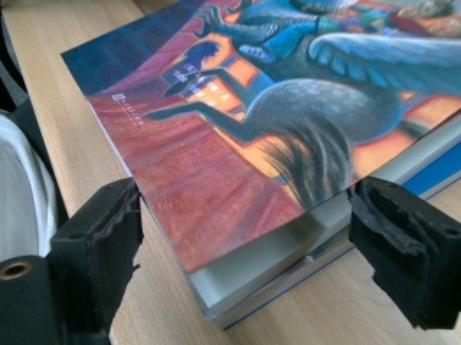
camera to the book seen at (x=240, y=151) distance pls -> 12.5 centimetres from the camera.
camera to the spot at pixel (x=444, y=107) distance pls -> 12.6 centimetres from the camera.
camera to the spot at pixel (x=377, y=184) distance pls -> 8.8 centimetres from the camera.
camera to the spot at pixel (x=330, y=185) distance pls -> 9.5 centimetres from the camera.
camera to the spot at pixel (x=336, y=213) distance pls -> 11.5 centimetres from the camera.
camera to the spot at pixel (x=71, y=103) distance pls -> 21.4 centimetres from the camera.
